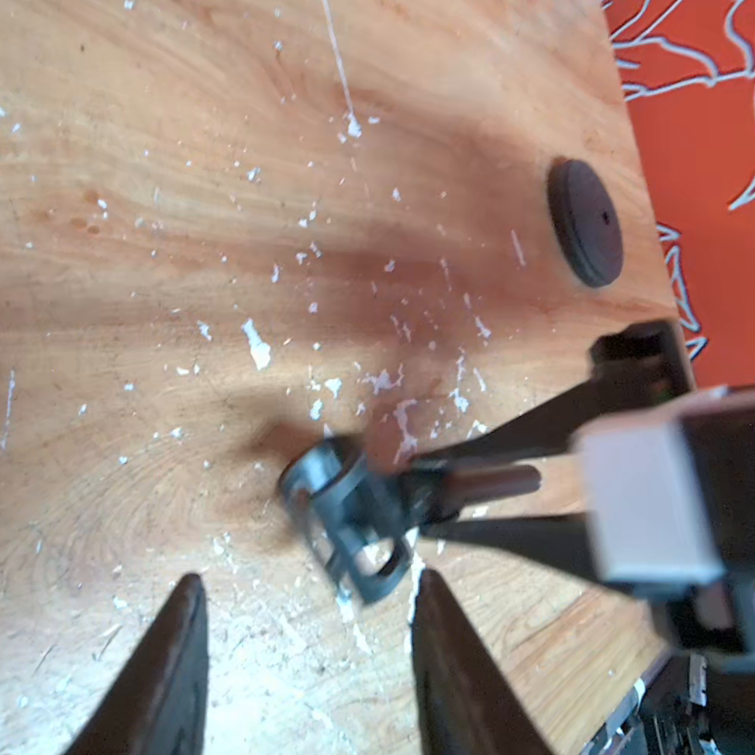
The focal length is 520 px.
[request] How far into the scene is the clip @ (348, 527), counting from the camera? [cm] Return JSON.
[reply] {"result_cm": 19.2}
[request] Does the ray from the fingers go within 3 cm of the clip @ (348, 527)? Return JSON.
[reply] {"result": false}
